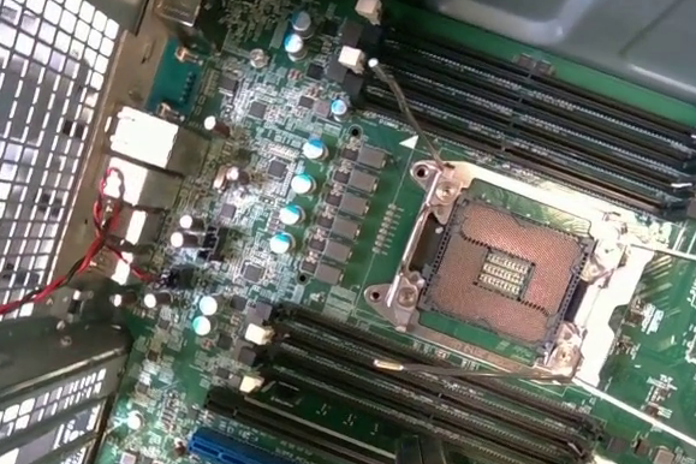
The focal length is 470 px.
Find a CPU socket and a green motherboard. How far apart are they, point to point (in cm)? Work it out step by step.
CPU socket: at (509, 278), depth ≈ 20.0 cm
Green motherboard: at (688, 346), depth ≈ 19.8 cm
Offset in the image plane ≈ 8.1 cm
Depth offset = 20.0 - 19.8 = 0.2 cm
Distance = √(offset in the image plane² + depth offset²) = √(8.1² + 0.2²) = 8.1 cm
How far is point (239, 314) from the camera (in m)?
0.210
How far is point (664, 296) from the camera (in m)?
0.197
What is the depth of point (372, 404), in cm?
20.8
